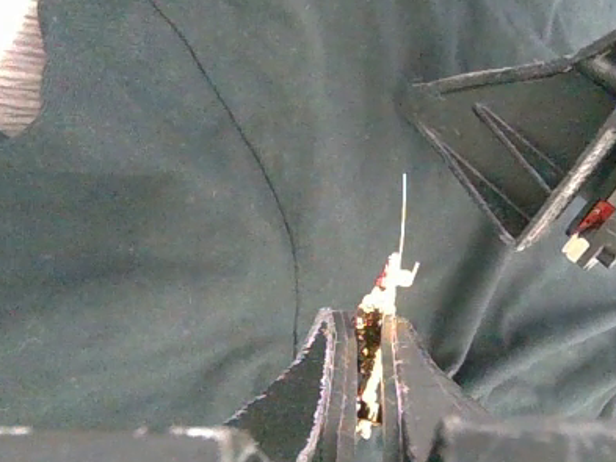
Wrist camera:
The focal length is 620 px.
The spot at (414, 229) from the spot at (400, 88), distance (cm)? 6.1 centimeters
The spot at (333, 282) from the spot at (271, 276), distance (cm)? 2.9 centimeters
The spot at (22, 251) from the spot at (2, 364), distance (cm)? 3.2 centimeters
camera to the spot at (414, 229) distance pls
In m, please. 0.269 meters
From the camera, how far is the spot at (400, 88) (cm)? 25.3 centimeters
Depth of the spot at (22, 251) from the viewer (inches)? 7.0 inches
